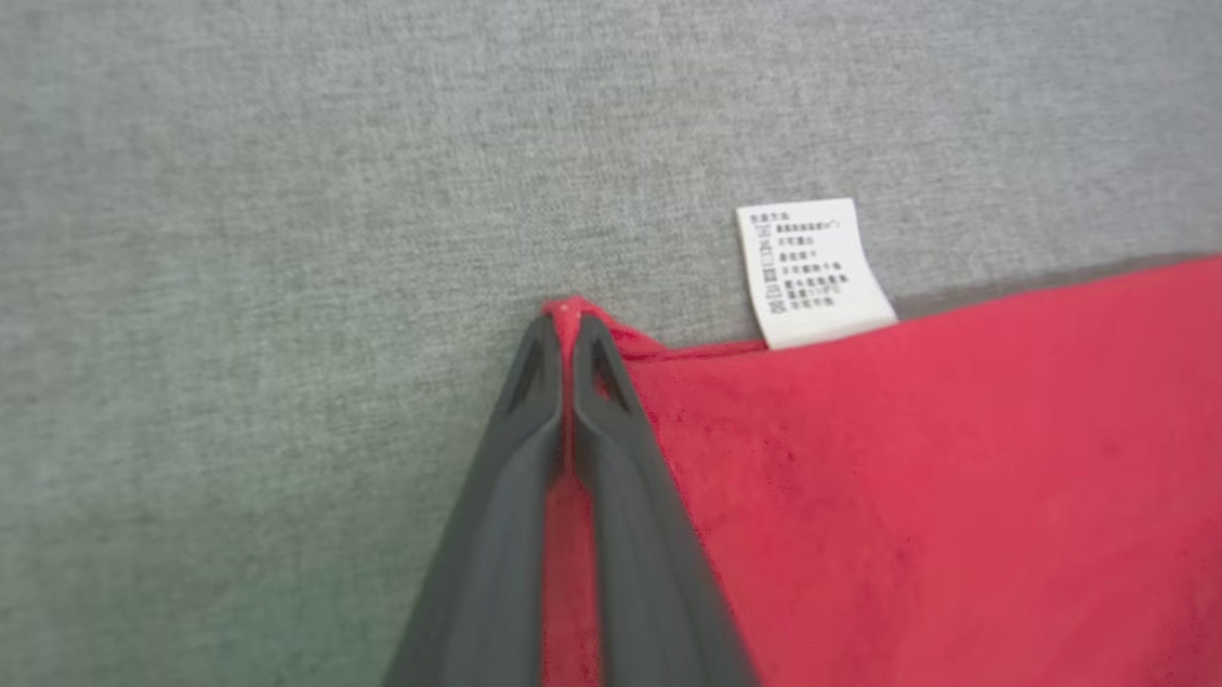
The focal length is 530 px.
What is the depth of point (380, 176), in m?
0.097
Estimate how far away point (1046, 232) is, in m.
0.117
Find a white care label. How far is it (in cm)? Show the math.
Location: (811, 274)
Edges: (801, 202), (830, 340)
Apparent size = √((830 − 801)² + (340 − 202)²) = 141 px
Actual size ≈ 2.9 cm
Depth = focal length × actual size / apparent size = 530 × 2.9 / 141 = 10.9 cm
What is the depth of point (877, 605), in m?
0.097
